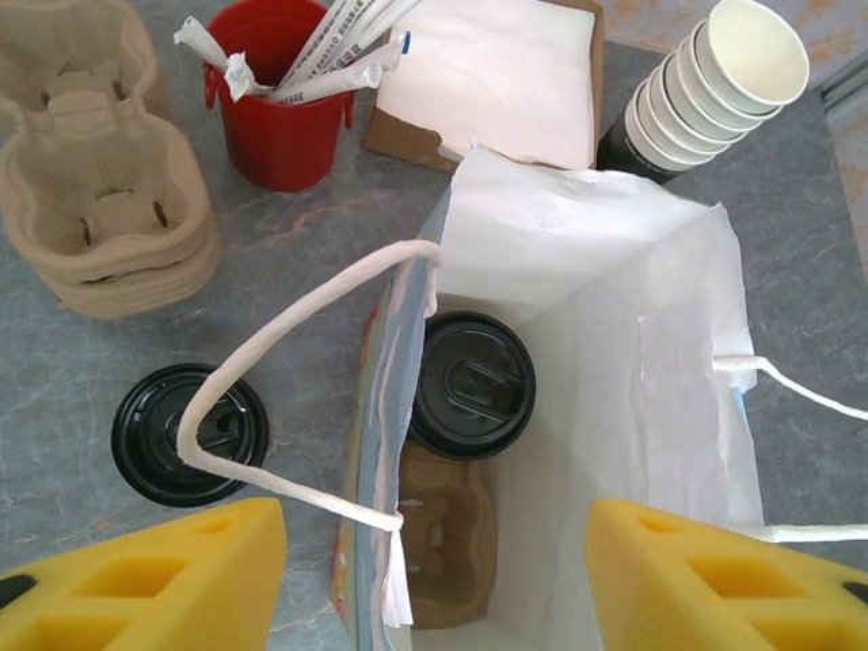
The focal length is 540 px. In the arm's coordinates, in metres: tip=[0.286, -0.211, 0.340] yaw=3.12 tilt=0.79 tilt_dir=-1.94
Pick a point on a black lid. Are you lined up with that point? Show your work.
Black lid: at (478, 380)
Where the gripper would land if it went straight down: (369, 509)
Gap right in the picture ≈ 0.091 m
Gap up in the picture ≈ 0.064 m
Picture right, in the arm's axes = (cos(yaw), sin(yaw)) = (cos(3.12), sin(3.12)) = (-1.000, 0.022)
Picture up, in the arm's axes = (-sin(yaw), cos(yaw)) = (-0.022, -1.000)
Move = gap right × picture right + gap up × picture up = 0.091 × (-1.000, 0.022) + 0.064 × (-0.022, -1.000) = (-0.092, -0.062) m
New position = tip + move = (0.286, -0.211) + (-0.092, -0.062) = (0.194, -0.273) m
Distance to move = √((-0.092)² + (-0.062)²) = 0.111 m
Lined up (within 0.02 m)? 0.111 ≥ 0.02, so no
